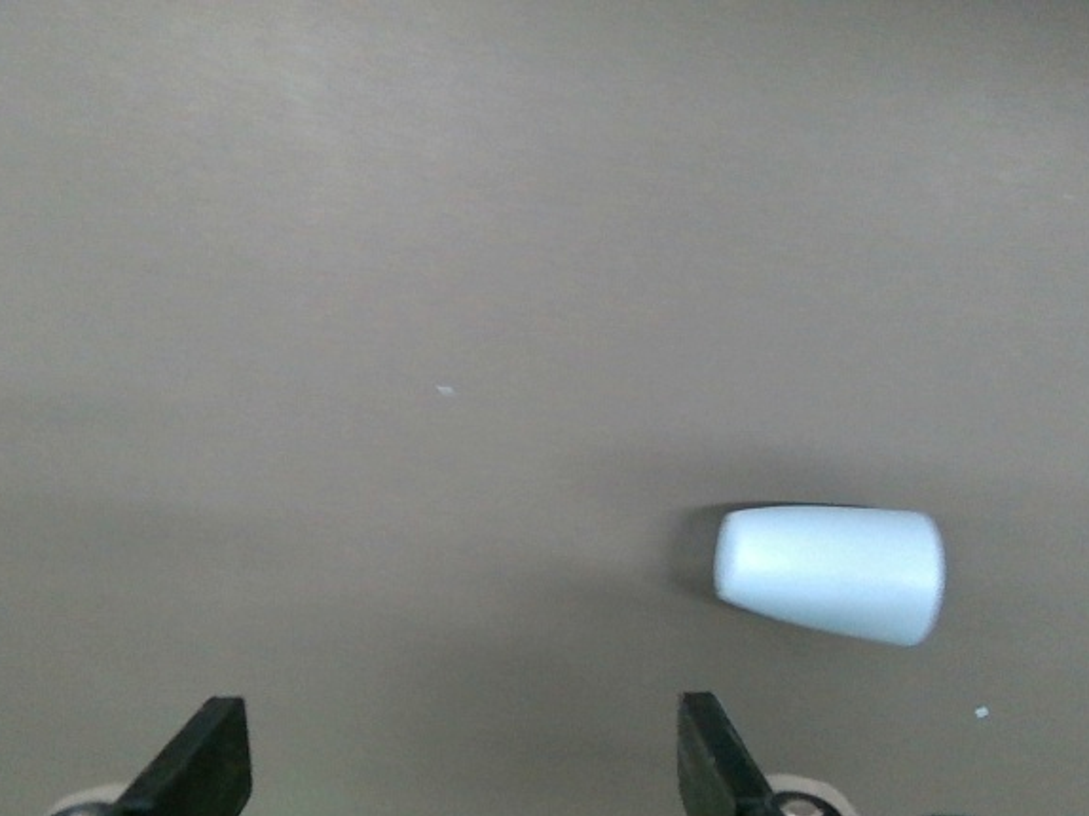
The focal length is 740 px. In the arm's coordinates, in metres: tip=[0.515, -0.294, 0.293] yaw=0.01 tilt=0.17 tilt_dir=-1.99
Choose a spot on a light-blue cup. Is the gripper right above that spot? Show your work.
Light-blue cup: pixel (845, 570)
Where the gripper would land: (528, 449)
Error right in the picture ≈ 0.172 m
Error up in the picture ≈ -0.054 m
Picture right, in the arm's axes = (cos(yaw), sin(yaw)) = (cos(0.01), sin(0.01)) = (1.000, 0.010)
Picture up, in the arm's axes = (-sin(yaw), cos(yaw)) = (-0.010, 1.000)
Move = error right · picture right + error up · picture up = 0.172 · (1.000, 0.010) + (-0.054) · (-0.010, 1.000) = (0.173, -0.052) m
Goal = tip + move = (0.515, -0.294) + (0.173, -0.052) = (0.688, -0.346) m
Length of the move = √(0.173² + (-0.052)²) = 0.181 m
Lined up (within 0.02 m)? 0.181 ≥ 0.02, so no
